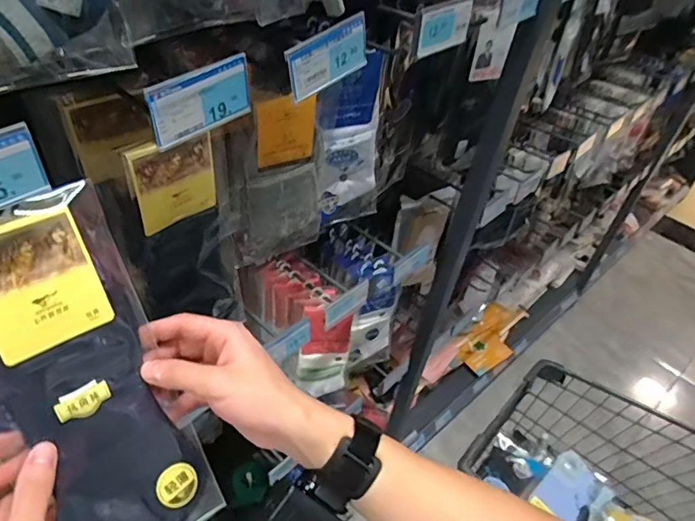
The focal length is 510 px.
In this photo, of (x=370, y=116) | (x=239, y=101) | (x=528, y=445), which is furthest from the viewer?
(x=528, y=445)

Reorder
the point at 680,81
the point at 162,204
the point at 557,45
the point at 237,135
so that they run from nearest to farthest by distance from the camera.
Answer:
the point at 162,204 < the point at 237,135 < the point at 557,45 < the point at 680,81

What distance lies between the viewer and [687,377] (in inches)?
74.40

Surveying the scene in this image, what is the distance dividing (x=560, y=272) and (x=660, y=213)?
2.378 feet

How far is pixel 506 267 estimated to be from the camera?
1846 millimetres

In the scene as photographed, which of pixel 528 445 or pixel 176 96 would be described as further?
pixel 528 445

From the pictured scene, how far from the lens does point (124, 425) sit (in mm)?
364

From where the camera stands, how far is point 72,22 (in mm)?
284

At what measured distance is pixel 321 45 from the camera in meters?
0.392

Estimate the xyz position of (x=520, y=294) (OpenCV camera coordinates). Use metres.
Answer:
(0.622, 0.124, 1.921)

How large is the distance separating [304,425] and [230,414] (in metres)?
0.053

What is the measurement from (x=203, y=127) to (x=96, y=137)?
0.183 m

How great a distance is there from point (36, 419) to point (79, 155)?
24.9cm

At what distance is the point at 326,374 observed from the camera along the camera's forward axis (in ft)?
2.683

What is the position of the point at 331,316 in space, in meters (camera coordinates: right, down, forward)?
(-0.022, 0.072, 0.662)

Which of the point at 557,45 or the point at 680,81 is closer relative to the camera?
the point at 557,45

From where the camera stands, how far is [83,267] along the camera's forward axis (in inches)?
13.51

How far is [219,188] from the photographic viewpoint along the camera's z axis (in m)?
0.477

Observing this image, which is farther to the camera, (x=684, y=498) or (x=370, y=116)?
(x=684, y=498)

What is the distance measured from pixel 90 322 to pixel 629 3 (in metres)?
1.177

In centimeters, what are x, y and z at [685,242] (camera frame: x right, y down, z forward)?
(142.4, -7.7, 230.5)

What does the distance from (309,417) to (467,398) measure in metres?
1.402

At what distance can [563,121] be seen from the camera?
1.227m
